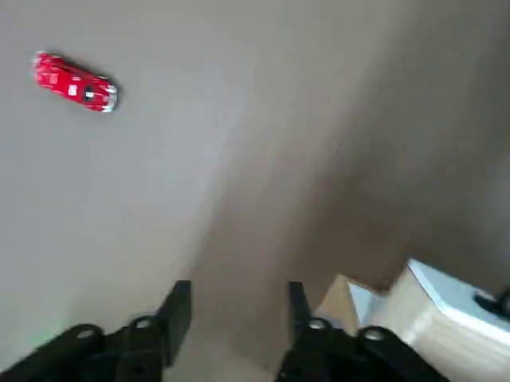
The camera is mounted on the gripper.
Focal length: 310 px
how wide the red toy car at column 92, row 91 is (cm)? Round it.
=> 4
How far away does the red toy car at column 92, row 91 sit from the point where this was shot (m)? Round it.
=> 0.41
